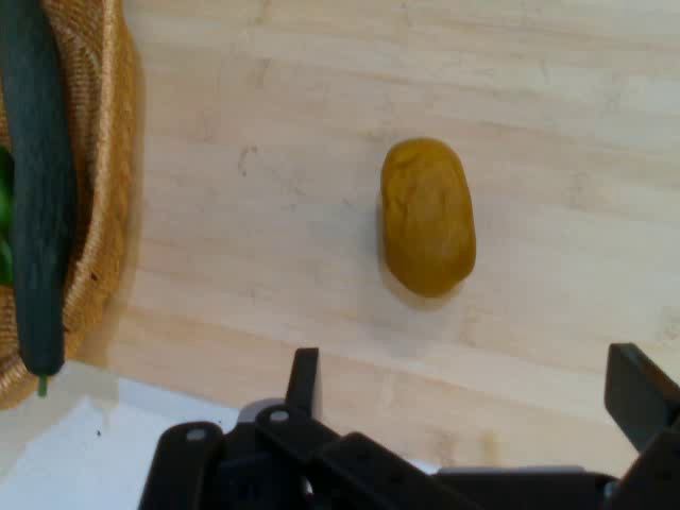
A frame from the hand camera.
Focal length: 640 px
Input: At which pixel can you see a potato, and how far away, in cm? If something is missing from the image, reply 'n/a'.
Output: (427, 217), 35.1 centimetres
Input: Can you see a cucumber?
Output: yep
Input: Along the viewing direction, how far away is the point at (150, 363)?
Output: approx. 42.8 centimetres
